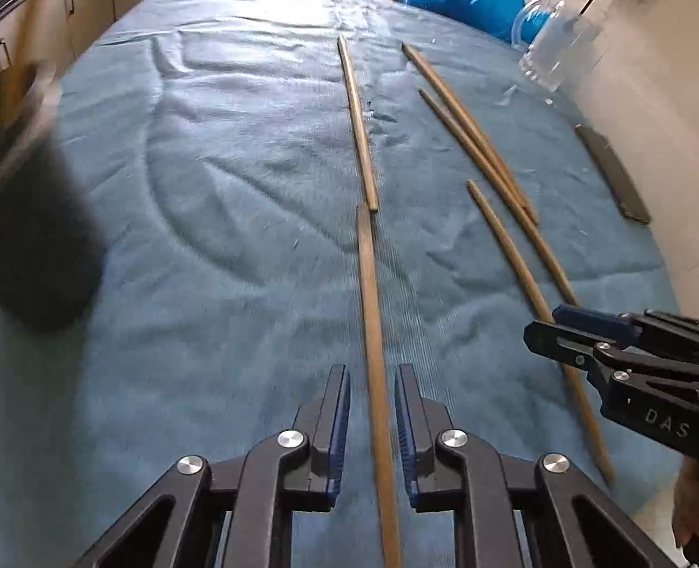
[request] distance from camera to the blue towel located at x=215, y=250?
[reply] 15.5 cm or so.
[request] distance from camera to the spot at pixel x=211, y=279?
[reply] 14.9 cm or so.
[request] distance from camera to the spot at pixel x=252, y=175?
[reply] 17.9 cm or so.
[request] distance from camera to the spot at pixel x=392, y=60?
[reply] 28.4 cm or so.
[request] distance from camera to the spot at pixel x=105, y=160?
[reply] 15.9 cm or so.
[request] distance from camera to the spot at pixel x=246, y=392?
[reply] 13.1 cm or so.
